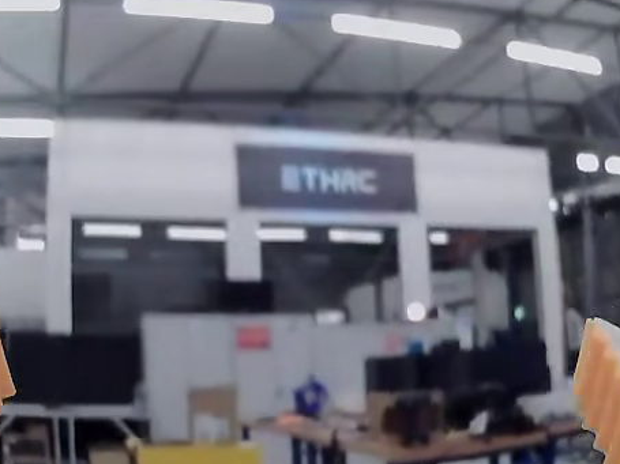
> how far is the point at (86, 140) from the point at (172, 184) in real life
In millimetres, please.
853 mm
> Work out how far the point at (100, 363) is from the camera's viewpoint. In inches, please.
235.5 in
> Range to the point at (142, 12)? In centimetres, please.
448.2 cm
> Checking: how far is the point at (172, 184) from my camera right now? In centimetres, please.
615.1 cm
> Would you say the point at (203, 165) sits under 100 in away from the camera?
nope
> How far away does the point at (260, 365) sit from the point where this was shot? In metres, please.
6.099 m
